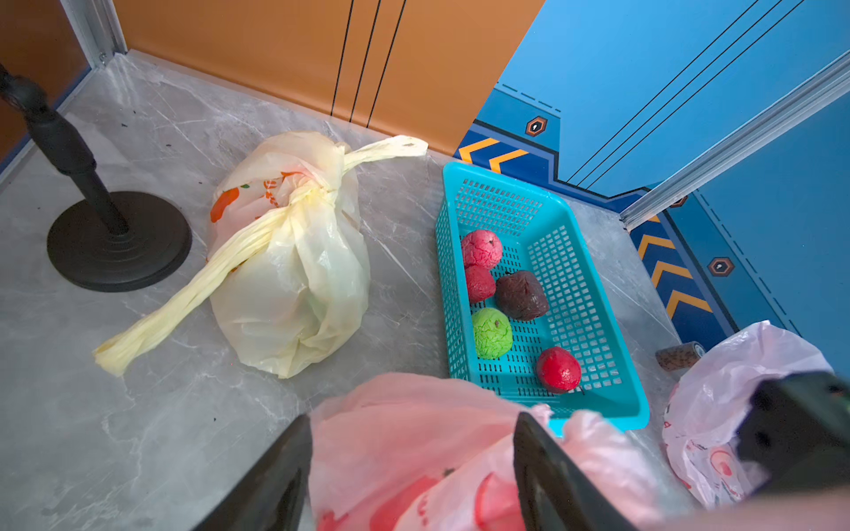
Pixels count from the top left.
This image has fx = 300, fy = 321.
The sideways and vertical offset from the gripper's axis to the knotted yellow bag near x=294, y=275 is 4.4 in to the left and 1.8 in down.
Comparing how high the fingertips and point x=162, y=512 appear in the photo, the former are higher.
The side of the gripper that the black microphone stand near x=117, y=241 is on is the left.
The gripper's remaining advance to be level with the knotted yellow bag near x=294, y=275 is 6.8 in.
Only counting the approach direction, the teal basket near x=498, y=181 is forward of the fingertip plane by 16.8 in.
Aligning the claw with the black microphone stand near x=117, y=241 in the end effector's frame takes 12.3 in to the left and 1.4 in down.
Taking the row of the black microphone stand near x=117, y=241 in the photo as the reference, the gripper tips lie below it.
